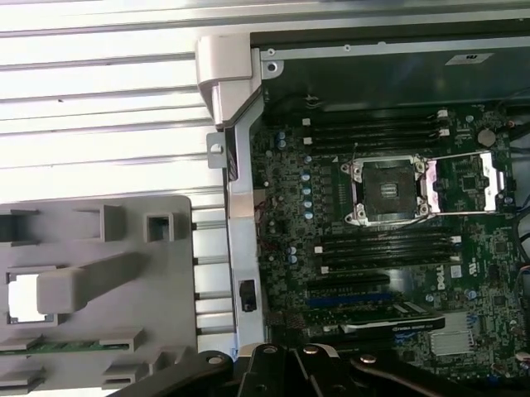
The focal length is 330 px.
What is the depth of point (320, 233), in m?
0.36
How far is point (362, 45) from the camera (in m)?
0.21
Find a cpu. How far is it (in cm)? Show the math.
Pixel: (24, 298)
Opposite edges: (25, 275), (28, 322)
Size in pixels = sqrt((28 - 25)**2 + (322 - 275)**2) = 47 px
True size ~ 5.0 cm
Depth = focal length * true size / size in pixels = 330 * 5.0 / 47 = 35.1 cm
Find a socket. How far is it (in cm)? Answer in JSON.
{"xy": [388, 190], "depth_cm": 35.8}
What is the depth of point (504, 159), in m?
0.36
